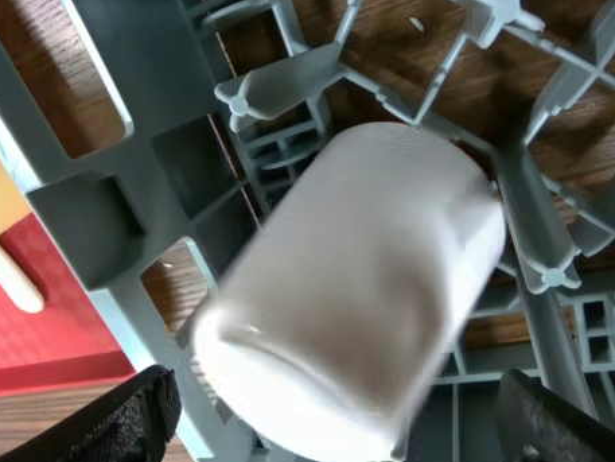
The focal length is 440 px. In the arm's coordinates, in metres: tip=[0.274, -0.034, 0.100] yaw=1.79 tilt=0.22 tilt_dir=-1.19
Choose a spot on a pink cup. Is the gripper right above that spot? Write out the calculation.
Pink cup: at (350, 283)
Going straight down, the gripper lands at: (331, 388)
Offset right in the image ≈ 0.001 m
Offset up in the image ≈ 0.015 m
Image right, in the arm's axes = (cos(yaw), sin(yaw)) = (cos(1.79), sin(1.79)) = (-0.217, 0.976)
Image up, in the arm's axes = (-sin(yaw), cos(yaw)) = (-0.976, -0.217)
Move = offset right × image right + offset up × image up = 0.001 × (-0.217, 0.976) + 0.015 × (-0.976, -0.217) = (-0.015, -0.002) m
Target = tip + move = (0.274, -0.034) + (-0.015, -0.002) = (0.259, -0.036) m
Distance to move = √((-0.015)² + (-0.002)²) = 0.015 m
Lined up (within 0.02 m)? 0.015 < 0.02, so yes
